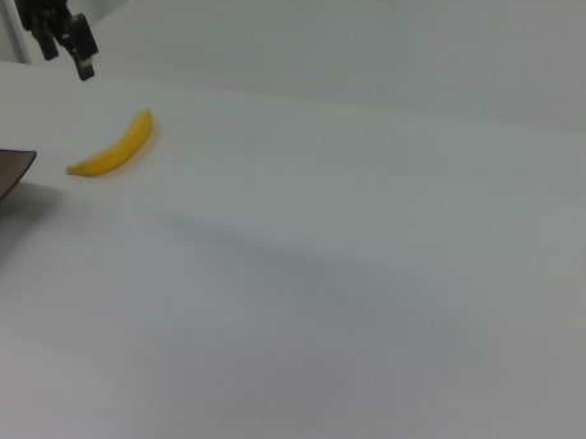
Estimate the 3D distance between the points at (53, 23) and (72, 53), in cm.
4.8
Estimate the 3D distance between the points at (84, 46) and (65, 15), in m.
0.051
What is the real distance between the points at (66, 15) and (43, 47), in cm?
11.7
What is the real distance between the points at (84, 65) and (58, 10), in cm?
8.4
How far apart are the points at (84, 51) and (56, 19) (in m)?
0.055
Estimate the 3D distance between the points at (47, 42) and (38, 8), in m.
0.119
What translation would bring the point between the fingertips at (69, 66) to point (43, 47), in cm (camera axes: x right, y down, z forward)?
-3.9, -2.9, 0.8
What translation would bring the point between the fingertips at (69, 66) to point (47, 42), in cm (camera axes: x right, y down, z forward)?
-3.4, -3.6, 0.9
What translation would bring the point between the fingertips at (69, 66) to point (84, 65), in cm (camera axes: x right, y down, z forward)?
3.5, 0.3, -5.1
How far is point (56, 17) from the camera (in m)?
1.037
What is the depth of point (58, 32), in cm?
105.9
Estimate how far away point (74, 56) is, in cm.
106.1
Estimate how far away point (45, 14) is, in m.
1.057
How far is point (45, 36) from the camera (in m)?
1.129
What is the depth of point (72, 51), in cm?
105.8
